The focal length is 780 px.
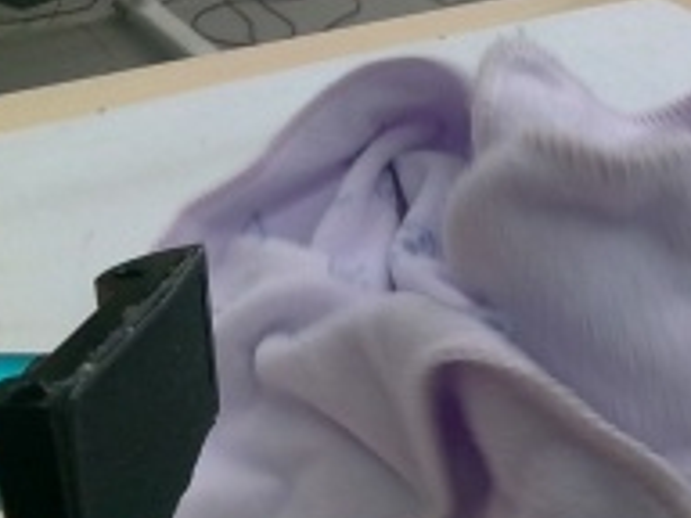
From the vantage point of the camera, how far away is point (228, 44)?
1902mm

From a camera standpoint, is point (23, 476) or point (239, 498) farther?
point (239, 498)

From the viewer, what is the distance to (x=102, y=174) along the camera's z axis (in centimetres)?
33.9

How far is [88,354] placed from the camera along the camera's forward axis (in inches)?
2.92

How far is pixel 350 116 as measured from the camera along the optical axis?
0.857ft

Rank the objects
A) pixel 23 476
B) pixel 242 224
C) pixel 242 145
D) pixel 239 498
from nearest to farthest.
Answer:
pixel 23 476 → pixel 239 498 → pixel 242 224 → pixel 242 145

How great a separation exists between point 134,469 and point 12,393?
0.016 m

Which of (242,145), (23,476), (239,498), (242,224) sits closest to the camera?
(23,476)

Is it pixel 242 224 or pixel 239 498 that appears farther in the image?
pixel 242 224

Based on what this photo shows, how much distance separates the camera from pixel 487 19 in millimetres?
497

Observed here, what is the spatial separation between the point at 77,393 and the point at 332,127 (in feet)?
0.658

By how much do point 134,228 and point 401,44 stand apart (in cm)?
21.4

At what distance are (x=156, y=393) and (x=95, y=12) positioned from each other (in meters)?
2.099

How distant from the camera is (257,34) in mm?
1956

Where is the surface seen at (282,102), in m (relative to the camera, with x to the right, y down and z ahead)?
(-0.030, -0.078, 0.392)

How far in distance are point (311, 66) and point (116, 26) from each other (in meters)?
1.656

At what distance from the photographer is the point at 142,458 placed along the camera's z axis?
0.267 ft

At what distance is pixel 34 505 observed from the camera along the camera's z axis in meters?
0.069

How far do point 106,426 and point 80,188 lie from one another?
0.900ft

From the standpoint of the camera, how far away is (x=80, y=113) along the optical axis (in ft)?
1.251

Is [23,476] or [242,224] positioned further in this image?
[242,224]

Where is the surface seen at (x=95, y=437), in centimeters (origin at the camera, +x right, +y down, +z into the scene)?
(-2.2, 1.6, 7.2)

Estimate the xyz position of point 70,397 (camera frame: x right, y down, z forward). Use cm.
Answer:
(-2.3, 1.2, 6.9)
